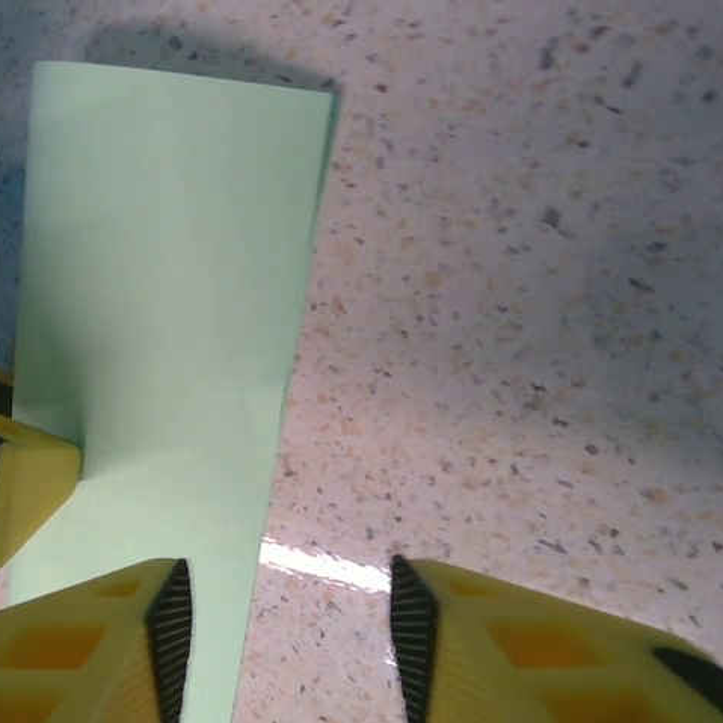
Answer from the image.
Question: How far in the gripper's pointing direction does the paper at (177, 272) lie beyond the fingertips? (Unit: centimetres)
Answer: Estimated 9.4 centimetres.

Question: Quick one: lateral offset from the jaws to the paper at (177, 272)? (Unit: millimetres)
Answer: Should be 32 millimetres to the left.

